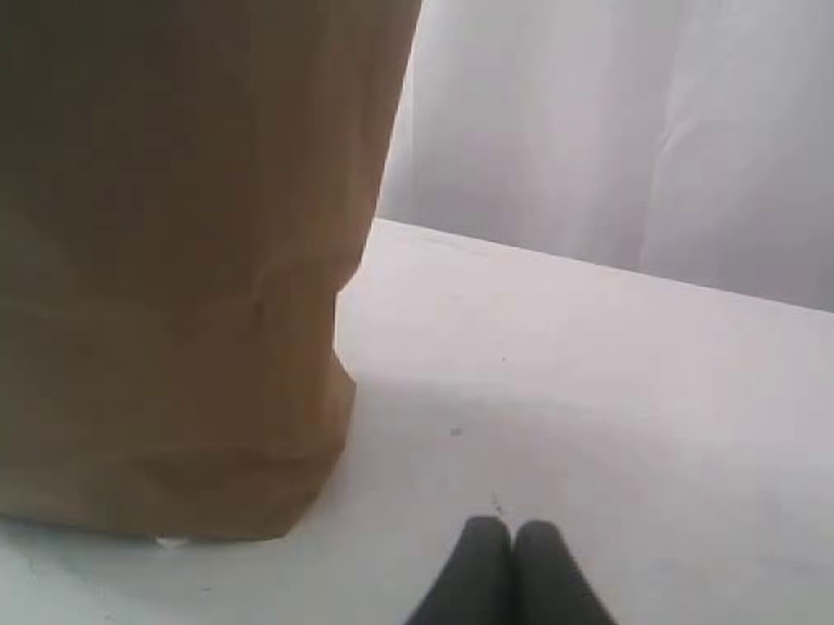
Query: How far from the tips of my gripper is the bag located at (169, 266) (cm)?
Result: 21.7 cm.
